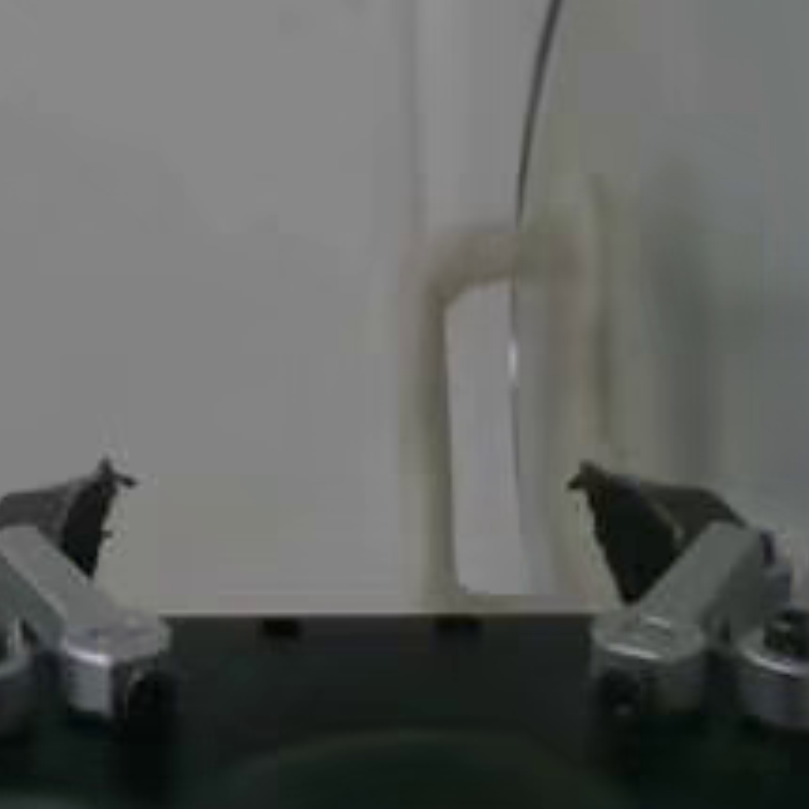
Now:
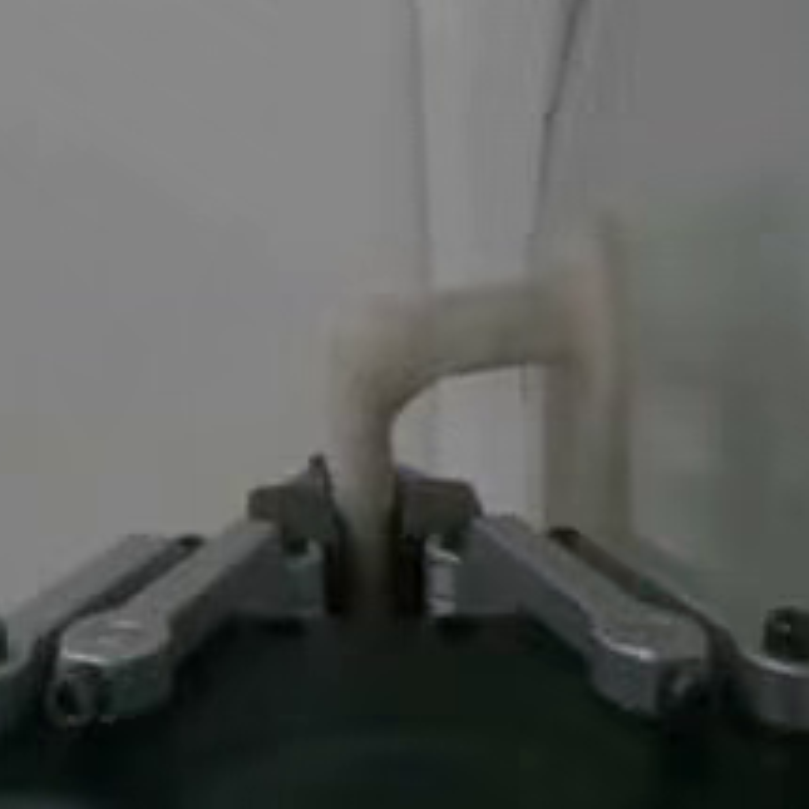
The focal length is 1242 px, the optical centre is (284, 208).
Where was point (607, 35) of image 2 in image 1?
[568, 69]
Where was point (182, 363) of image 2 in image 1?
[204, 353]
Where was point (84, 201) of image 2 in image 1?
[121, 210]
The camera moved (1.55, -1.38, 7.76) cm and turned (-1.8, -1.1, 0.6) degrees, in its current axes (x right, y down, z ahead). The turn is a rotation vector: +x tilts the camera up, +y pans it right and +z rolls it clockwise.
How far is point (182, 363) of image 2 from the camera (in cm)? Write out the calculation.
Same point in image 1: (204, 353)
Lens distortion: small
With the camera's turn undone = (204, 353) rotated by (1.8, 1.1, -0.6) degrees = (229, 314)
Parallax in y = 314 − 363 = -49 px
Pixels from centre = 314 − 208 = 106 px
Depth = (focal length × move down − pixels from centre × move ahead) / parallax = (1242 × (-1.38) − 106 × 7.76) / (-49) = (-1713.96 − 822.56) / (-49) = -2536.52 / (-49) = 51.8 cm
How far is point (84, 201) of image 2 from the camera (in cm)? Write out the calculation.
Same point in image 1: (121, 210)
Lens distortion: small
With the camera's turn undone = (121, 210) rotated by (1.8, 1.1, -0.6) degrees = (145, 173)
Parallax in x = 145 − 84 = 61 px
Pixels from centre = 145 − 284 = -139 px
Depth = (focal length × move right − pixels from centre × move ahead) / parallax = (1242 × 1.55 − (-139) × 7.76) / 61 = (1925.1 − (-1078.64)) / 61 = 3003.74 / 61 = 49.2 cm
